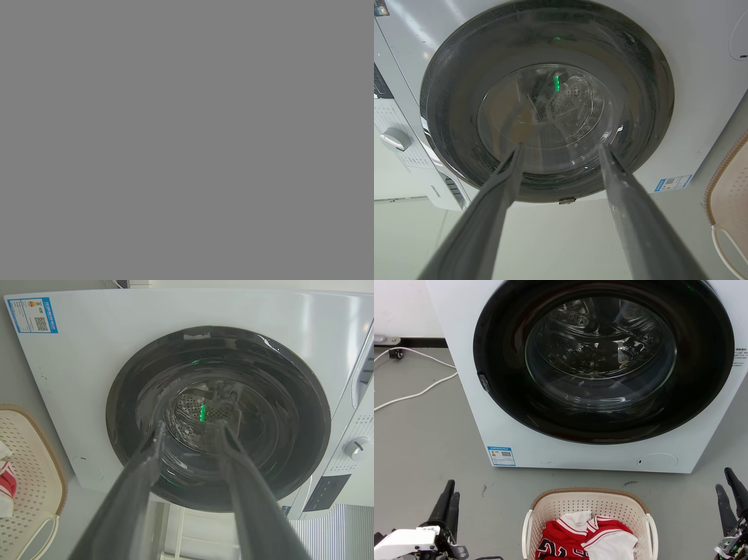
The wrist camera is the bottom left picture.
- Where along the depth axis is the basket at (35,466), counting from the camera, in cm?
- 46.1 cm.
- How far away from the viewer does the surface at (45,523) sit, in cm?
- 44.9 cm.
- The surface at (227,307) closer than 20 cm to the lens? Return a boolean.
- False
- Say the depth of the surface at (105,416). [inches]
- 18.9 in.
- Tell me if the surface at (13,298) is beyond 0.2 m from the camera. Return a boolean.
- True
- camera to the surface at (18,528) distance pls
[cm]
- 43.1 cm.
